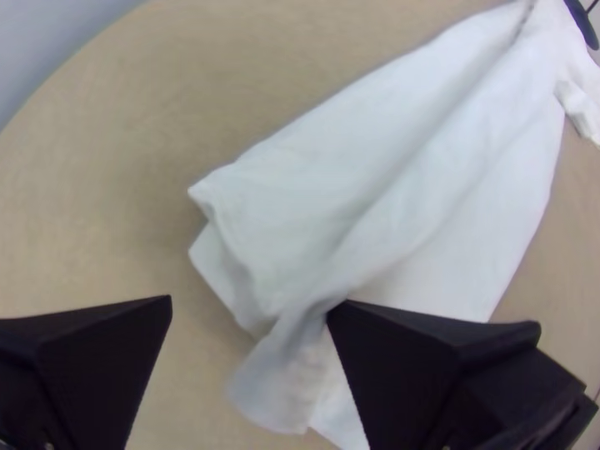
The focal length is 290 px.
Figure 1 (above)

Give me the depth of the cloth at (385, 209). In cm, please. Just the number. 13.5
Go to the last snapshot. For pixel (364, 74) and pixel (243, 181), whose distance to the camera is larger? pixel (364, 74)
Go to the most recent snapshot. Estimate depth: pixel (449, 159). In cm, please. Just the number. 14.6
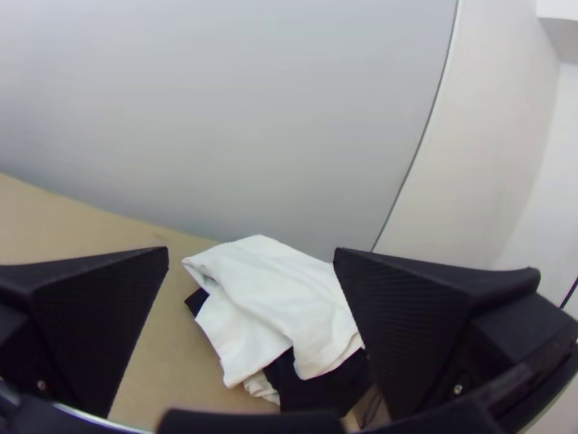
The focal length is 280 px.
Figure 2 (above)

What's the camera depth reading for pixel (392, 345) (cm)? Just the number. 7.1
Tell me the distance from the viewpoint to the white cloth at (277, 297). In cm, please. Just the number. 34.3
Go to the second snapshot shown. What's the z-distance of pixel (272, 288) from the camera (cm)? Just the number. 35.9
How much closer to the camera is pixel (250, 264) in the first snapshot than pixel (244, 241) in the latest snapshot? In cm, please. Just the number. 35.8
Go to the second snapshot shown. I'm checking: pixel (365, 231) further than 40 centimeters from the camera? yep
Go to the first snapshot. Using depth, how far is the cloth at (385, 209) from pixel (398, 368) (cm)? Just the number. 8.2
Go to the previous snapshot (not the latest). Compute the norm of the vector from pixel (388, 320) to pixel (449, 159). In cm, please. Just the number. 11.3
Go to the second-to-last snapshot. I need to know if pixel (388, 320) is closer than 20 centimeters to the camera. yep
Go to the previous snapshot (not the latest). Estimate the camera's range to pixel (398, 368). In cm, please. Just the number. 6.7
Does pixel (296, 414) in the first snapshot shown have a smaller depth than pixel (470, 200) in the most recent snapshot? yep
